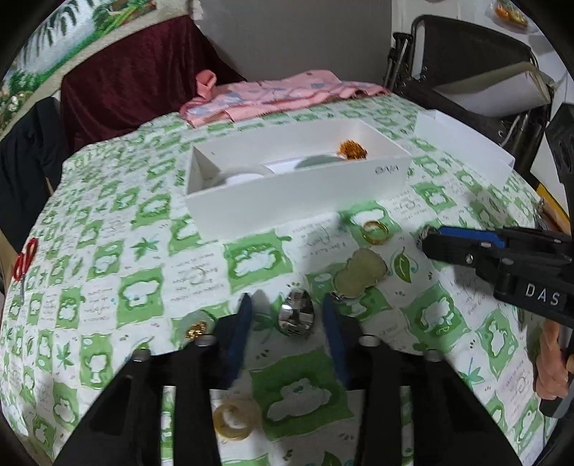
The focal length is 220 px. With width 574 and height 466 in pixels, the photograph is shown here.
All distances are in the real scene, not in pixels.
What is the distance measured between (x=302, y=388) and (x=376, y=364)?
53 mm

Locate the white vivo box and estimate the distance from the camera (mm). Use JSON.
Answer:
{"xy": [298, 190], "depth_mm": 153}

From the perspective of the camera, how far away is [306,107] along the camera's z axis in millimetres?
370

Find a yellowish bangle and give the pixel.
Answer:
[235,420]

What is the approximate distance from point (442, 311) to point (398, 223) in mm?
81

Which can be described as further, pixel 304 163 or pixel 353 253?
pixel 304 163

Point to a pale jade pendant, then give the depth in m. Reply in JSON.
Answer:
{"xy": [360, 273], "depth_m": 0.140}

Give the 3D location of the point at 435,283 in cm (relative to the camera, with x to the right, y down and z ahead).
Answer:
(10.4, 2.8, 12.9)

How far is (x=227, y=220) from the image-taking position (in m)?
0.154

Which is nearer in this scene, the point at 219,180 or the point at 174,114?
the point at 219,180

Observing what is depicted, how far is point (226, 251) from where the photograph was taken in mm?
157

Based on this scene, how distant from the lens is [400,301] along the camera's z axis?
0.124 metres

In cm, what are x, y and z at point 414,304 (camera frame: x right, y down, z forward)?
(8.2, 3.9, 12.2)

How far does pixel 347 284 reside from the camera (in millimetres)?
135

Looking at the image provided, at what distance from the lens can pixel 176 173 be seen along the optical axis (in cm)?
23.5

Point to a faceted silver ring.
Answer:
(296, 317)

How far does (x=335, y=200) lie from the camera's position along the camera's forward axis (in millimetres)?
172

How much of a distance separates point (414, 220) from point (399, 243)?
3.4cm

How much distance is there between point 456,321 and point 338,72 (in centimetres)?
90.6

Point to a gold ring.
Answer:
(375, 231)

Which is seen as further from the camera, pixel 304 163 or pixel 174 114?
pixel 174 114

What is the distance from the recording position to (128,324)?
0.385 ft
